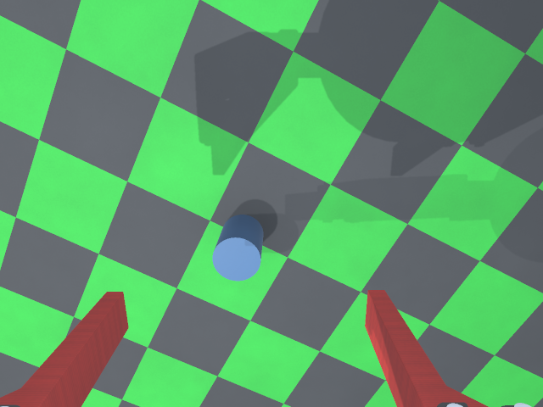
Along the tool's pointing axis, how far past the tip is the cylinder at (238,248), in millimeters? 70 millimeters
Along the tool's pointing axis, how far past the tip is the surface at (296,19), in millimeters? 103 millimeters
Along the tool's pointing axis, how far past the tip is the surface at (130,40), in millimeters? 106 millimeters
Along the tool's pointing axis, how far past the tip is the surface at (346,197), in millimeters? 105 millimeters
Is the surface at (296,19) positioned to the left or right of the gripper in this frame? right
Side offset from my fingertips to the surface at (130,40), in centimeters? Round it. left 7 centimeters
